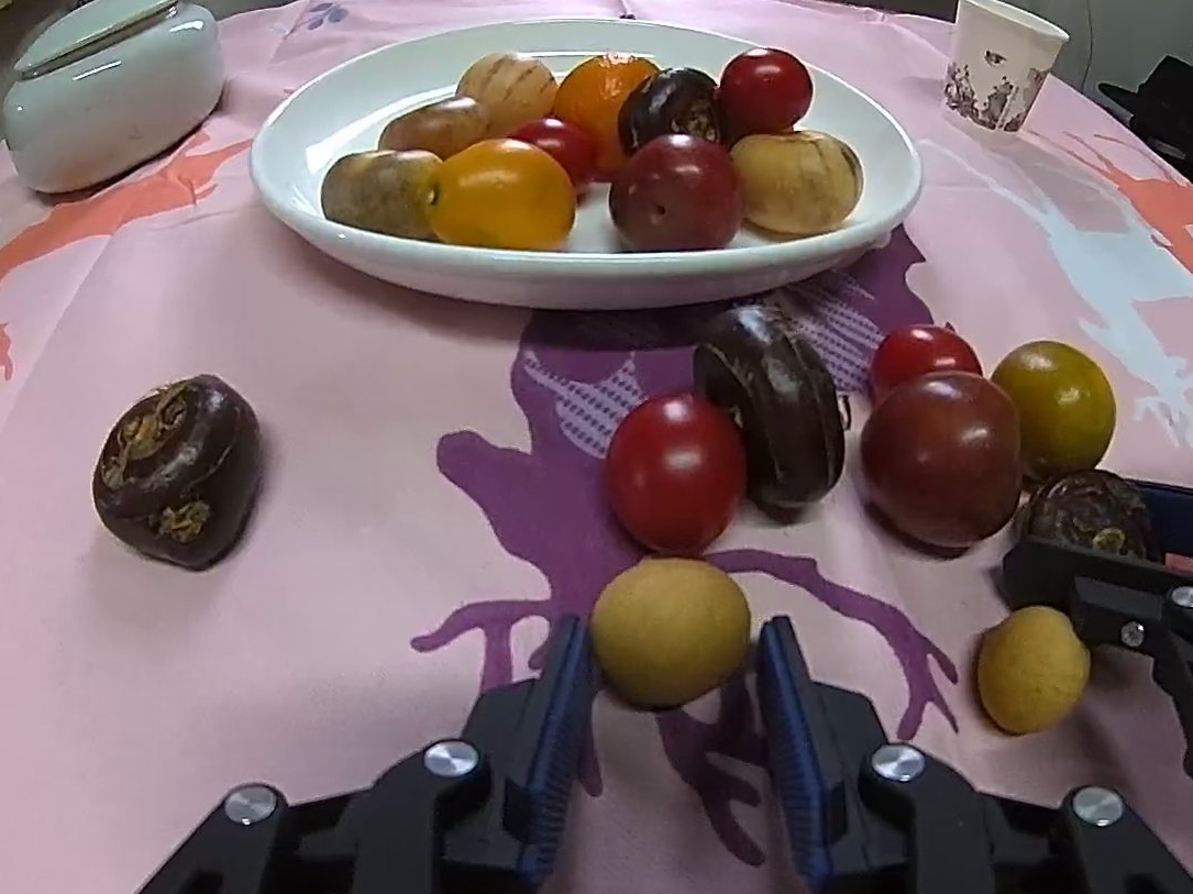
From the camera's view, which side of the paper cup faces away from the red tomato at (673,465), right or left, so a sideways reach there won't hit the red tomato at (673,465)?
right

From which side should air be blown at the paper cup to move it away from the photo's middle, left or right?
left

A puck slides from the white plate at (331,118) horizontally toward the right border of the image. Will it go over the image's central vertical line?
yes

Is there more horizontal room between the white plate at (331,118) and the left edge of the photo than between it and the right edge?
no

